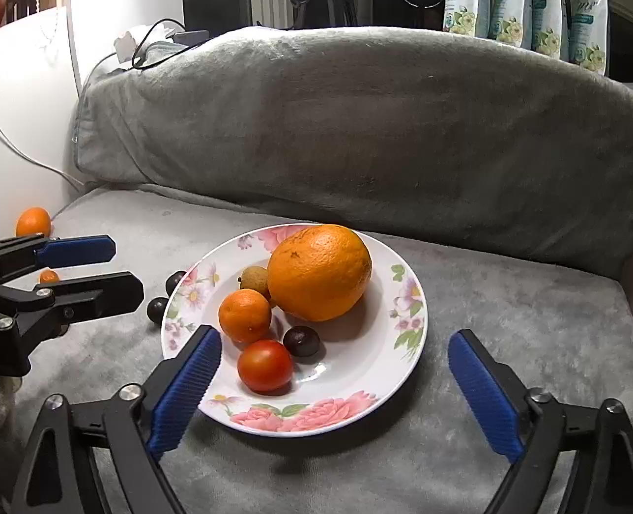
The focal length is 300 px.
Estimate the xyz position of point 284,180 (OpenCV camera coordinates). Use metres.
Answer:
(-0.033, -0.079, 0.304)

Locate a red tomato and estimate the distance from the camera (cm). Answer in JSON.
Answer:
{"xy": [265, 366], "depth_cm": 16.5}

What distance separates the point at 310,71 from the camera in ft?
0.735

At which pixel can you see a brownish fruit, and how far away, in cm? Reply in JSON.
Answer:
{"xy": [252, 276], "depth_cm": 22.3}

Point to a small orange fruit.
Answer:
[34,222]

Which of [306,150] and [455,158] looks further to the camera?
[306,150]

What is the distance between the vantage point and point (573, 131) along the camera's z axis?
16.4 centimetres

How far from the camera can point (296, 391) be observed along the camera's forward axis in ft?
0.553

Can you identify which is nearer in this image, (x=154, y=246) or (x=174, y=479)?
(x=174, y=479)

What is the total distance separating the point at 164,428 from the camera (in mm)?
66

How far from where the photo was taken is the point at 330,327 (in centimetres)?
21.0

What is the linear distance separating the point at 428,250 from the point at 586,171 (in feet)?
0.563

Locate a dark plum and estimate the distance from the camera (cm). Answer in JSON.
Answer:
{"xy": [301, 340], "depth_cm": 18.4}

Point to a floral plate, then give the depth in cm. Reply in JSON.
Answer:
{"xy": [399, 330], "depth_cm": 18.1}

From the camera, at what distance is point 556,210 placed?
0.686ft

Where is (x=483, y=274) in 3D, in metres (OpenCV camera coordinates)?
(0.146, 0.016, 0.237)

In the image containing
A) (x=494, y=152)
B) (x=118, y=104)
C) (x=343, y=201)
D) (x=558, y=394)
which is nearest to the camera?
(x=558, y=394)

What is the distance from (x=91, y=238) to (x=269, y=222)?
7.47 inches

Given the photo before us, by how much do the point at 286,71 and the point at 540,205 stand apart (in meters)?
0.257

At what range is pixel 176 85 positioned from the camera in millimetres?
276

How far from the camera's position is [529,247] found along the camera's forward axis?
9.50 inches

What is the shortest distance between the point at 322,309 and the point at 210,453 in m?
0.115

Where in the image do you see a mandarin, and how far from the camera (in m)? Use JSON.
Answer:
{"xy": [245, 315], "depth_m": 0.187}
